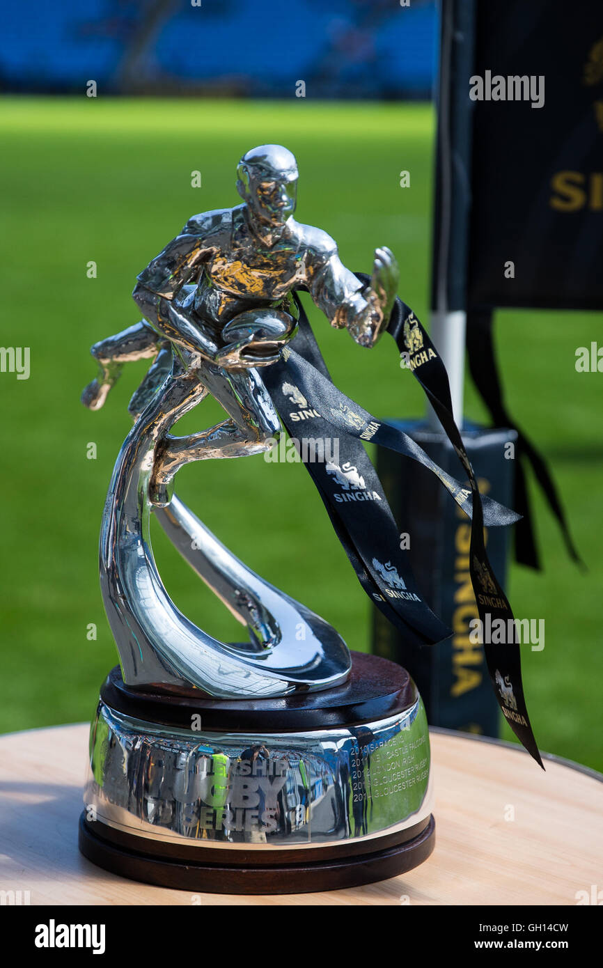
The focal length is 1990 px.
How far does the trophy's round base rim extend at its longest? My estimate is 0.21 metres.
What's the trophy's width? Close to 0.23 metres.
how long the trophy is? around 0.46 metres
Distance of the trophy's round base rim from the lens? The trophy's round base rim sits about 1.20 metres away.
